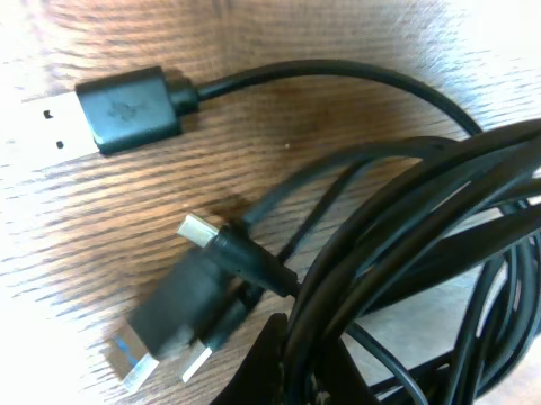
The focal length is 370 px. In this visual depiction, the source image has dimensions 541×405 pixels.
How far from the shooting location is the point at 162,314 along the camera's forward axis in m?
0.100

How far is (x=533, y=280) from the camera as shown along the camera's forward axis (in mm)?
103

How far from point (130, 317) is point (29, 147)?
0.158 feet

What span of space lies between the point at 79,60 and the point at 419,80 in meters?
0.094

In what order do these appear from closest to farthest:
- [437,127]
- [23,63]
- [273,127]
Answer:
[23,63] < [273,127] < [437,127]

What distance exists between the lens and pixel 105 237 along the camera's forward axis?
9.2 cm

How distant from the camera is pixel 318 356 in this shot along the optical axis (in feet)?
0.231

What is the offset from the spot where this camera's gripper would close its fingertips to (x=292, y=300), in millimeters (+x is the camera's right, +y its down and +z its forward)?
(0, -2, 25)

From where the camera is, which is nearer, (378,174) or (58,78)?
(58,78)

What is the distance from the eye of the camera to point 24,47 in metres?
0.075

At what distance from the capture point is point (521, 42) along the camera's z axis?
124 mm

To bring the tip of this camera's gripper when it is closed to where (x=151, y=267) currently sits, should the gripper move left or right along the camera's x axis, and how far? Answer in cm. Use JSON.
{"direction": "left", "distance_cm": 3.9}

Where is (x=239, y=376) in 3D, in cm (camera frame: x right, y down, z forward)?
(-0.5, 3.0, 6.3)

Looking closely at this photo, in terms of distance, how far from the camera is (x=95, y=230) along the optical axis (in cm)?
9.1

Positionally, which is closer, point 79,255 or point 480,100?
point 79,255

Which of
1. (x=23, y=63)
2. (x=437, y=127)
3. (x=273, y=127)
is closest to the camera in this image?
(x=23, y=63)

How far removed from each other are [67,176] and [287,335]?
0.198 feet

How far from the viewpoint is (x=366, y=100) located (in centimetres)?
10.8

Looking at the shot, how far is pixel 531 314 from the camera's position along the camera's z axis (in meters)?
0.107

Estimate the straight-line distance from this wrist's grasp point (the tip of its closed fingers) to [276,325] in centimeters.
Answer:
1.3

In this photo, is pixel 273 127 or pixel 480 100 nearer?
pixel 273 127

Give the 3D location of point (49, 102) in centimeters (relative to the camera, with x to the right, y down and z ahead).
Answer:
(-4.6, -2.1, 8.0)

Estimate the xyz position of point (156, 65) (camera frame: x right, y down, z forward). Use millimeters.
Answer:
(-25, -31, 84)

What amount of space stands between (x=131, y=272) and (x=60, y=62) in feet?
0.168

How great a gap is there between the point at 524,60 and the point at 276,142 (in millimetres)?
102

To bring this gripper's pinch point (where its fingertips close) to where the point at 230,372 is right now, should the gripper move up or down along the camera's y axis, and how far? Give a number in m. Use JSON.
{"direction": "down", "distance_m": 0.022}
